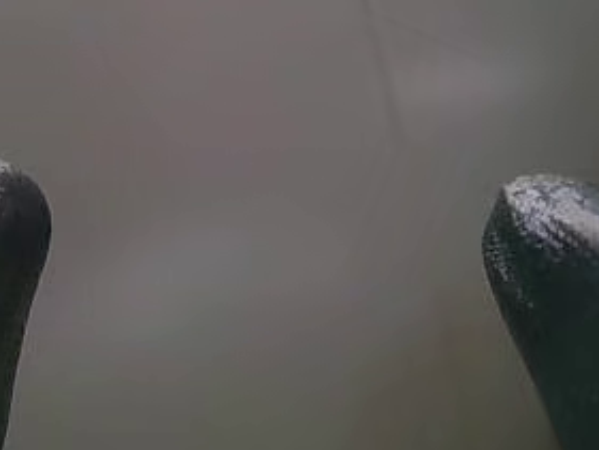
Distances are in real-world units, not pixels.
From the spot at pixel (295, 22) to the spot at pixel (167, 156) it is 3.0 inches.
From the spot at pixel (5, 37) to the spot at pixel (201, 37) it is 2.8 inches.
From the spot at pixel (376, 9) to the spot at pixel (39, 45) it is 6.0 inches.
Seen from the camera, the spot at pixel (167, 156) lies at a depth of 10.8 inches.
